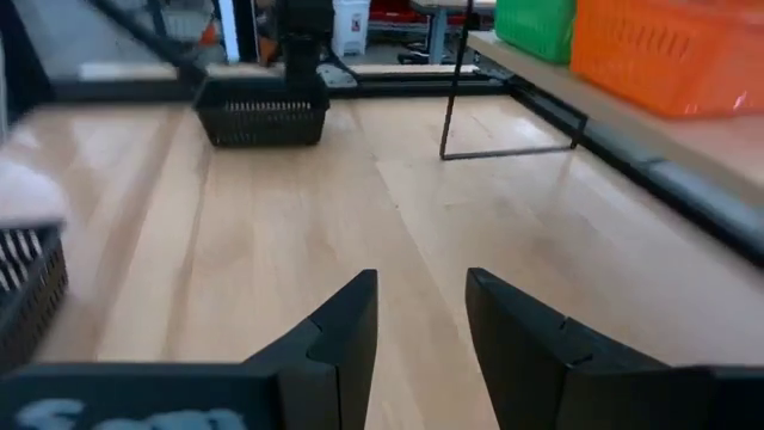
> From the wrist camera view, is the orange basket near (670, 53) on the gripper's left side? Reply YES or NO.
NO
> In this wrist-cam shot, is the green basket near (534, 22) right of the fingers? Reply YES or NO.
YES
> How deep is the green basket near (534, 22) relative to the fingertips, in the gripper's pointing direction?
Approx. 24.0 centimeters.
> How far past the fingertips, in the pointing direction, is the orange basket near (670, 53)?
Still 13.8 centimeters.
